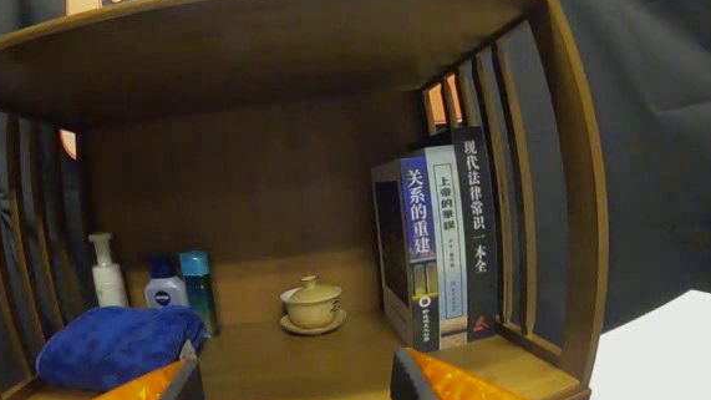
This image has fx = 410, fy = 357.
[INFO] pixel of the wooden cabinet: x=257, y=45
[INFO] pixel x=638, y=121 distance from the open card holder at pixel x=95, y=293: Not found.
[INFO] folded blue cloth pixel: x=117, y=347
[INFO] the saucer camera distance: 527 mm.
